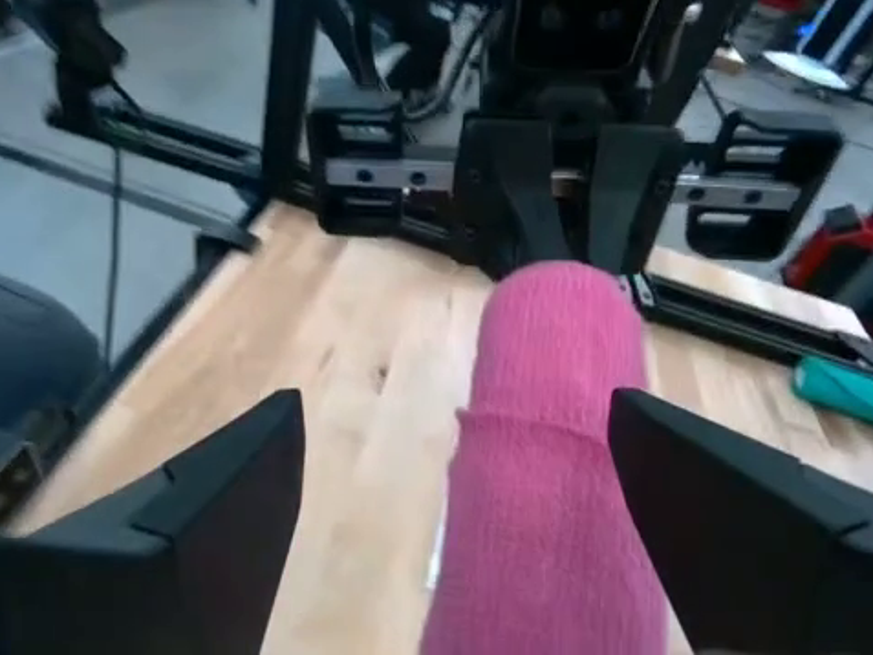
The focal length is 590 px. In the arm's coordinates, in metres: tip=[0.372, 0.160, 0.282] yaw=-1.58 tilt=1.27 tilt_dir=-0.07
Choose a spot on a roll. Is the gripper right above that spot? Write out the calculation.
Roll: pixel (555, 452)
Going straight down, the gripper lands: below the image
Gap right in the image ~ 0.022 m
Gap up in the image ~ 0.003 m
Image right, in the arm's axes = (cos(yaw), sin(yaw)) = (cos(-1.58), sin(-1.58)) = (-0.009, -1.000)
Image up, in the arm's axes = (-sin(yaw), cos(yaw)) = (1.000, -0.009)
Move = gap right * image right + gap up * image up = 0.022 * (-0.009, -1.000) + 0.003 * (1.000, -0.009) = (0.003, -0.022) m
Goal = tip + move = (0.372, 0.160) + (0.003, -0.022) = (0.375, 0.138) m
Distance to move = sqrt(0.003**2 + (-0.022)**2) = 0.022 m
Lined up (within 0.02 m)? 0.022 >= 0.02, so no
